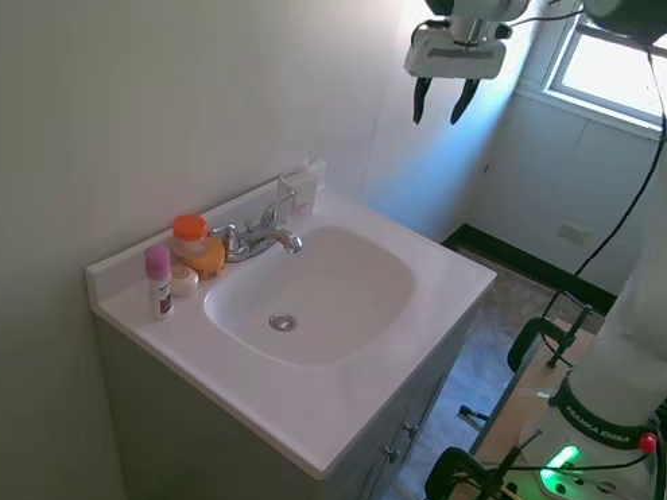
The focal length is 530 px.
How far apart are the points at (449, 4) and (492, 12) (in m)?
0.082
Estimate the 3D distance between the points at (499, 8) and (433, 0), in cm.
10.7
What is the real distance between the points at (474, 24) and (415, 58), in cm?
11.2
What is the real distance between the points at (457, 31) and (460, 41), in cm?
2.4
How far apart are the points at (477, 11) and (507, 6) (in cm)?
4.7
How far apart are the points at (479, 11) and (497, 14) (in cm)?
3.6
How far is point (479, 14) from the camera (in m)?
0.859
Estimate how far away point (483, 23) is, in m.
0.950
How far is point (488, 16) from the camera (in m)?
0.869
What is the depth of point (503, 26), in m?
0.974
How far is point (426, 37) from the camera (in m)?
0.968
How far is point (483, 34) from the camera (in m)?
0.967
